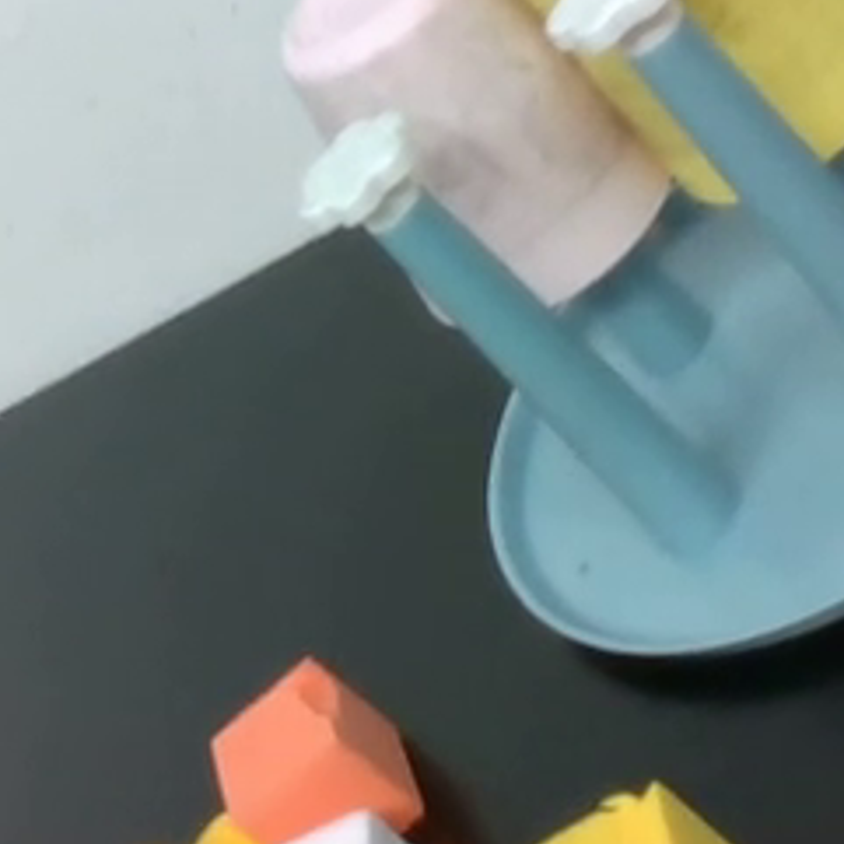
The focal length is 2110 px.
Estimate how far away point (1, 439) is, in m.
0.832
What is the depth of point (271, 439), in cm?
68.5
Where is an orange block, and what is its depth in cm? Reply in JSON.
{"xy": [309, 758], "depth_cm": 50.7}
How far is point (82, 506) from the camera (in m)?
0.749
